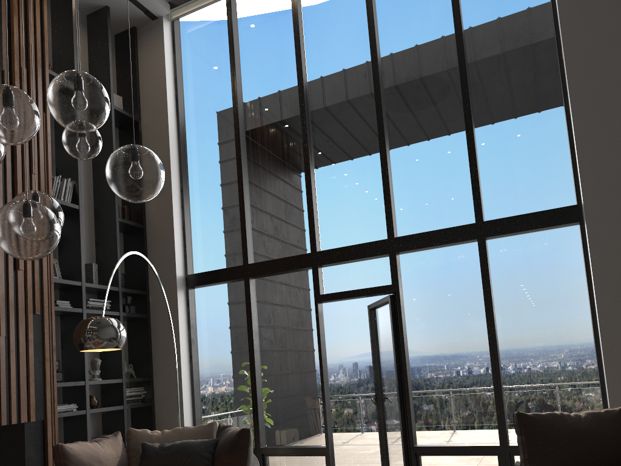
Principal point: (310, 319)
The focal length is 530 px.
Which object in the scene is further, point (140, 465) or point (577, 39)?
point (577, 39)

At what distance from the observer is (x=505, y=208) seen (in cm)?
496

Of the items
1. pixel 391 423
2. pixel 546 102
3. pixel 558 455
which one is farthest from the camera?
pixel 391 423

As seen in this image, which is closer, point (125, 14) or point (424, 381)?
point (424, 381)

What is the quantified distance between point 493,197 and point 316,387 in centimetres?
259

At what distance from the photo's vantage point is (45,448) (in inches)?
188

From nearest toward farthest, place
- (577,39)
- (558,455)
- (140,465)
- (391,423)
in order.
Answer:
(558,455), (140,465), (577,39), (391,423)

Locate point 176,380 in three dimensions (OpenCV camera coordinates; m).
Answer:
(-1.31, 0.60, 5.21)

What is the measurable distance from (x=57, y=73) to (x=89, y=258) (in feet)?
6.70

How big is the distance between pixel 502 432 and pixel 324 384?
1.79 meters

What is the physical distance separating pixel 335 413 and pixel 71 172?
6.68 metres

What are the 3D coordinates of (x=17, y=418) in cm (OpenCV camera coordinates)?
(-251, 85, 454)

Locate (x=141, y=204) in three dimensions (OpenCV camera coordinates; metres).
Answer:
(-2.06, -1.40, 6.48)

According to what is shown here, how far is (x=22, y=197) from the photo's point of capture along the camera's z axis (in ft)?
7.89

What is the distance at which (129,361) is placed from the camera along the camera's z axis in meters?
6.42

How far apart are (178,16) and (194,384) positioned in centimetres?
457

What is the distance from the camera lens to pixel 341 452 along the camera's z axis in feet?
26.3

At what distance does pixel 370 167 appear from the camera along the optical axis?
18.2 feet

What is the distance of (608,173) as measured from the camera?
14.3 feet

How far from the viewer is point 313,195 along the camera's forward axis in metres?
5.74

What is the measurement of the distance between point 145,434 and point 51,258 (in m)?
1.95

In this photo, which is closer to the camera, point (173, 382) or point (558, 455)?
point (558, 455)

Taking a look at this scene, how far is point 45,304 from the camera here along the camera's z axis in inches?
193
